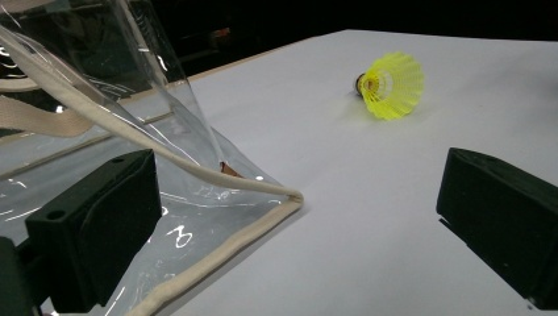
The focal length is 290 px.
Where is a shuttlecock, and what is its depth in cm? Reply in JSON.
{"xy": [394, 86], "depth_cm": 29.5}
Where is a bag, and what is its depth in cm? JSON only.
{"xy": [99, 150], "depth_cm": 28.7}
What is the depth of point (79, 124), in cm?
22.5
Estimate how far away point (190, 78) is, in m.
0.478
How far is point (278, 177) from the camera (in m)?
0.231
